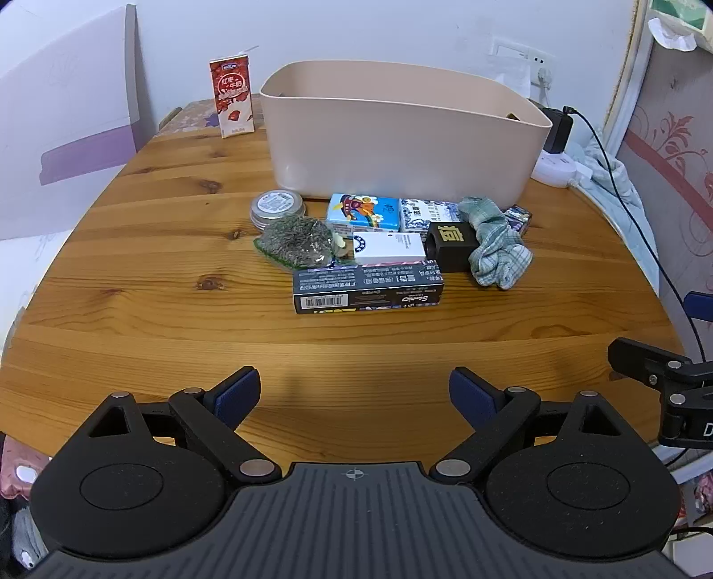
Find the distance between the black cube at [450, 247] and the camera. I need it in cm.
25.4 cm.
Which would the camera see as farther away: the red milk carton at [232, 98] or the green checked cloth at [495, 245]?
The red milk carton.
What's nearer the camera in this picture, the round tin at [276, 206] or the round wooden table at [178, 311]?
The round wooden table.
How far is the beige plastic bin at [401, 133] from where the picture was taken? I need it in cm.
25.6 cm.
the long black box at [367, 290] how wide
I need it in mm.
32 mm.
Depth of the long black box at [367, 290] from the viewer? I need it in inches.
9.2 in.
